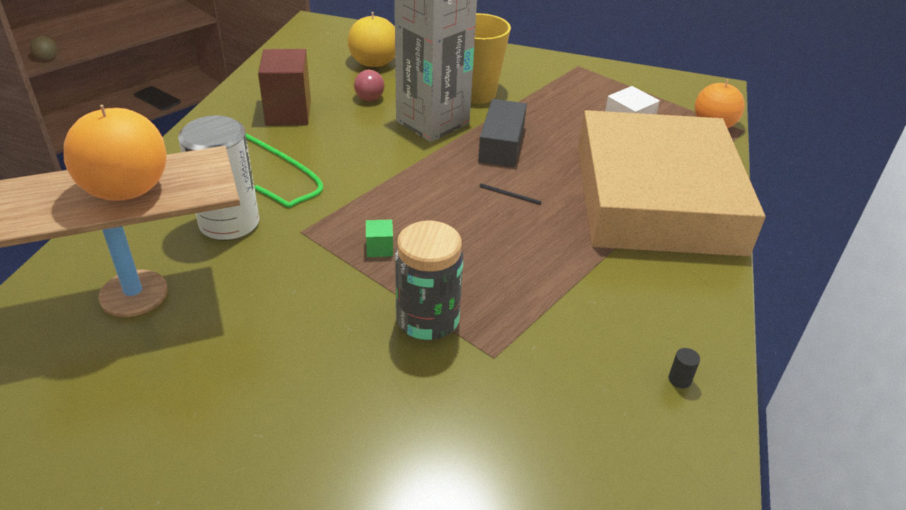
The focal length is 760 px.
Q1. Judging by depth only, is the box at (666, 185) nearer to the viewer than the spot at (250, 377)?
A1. No.

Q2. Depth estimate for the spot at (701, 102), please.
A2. The depth at the spot at (701, 102) is 1021 mm.

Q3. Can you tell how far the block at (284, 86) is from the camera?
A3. In this image, the depth of the block at (284, 86) is roughly 975 mm.

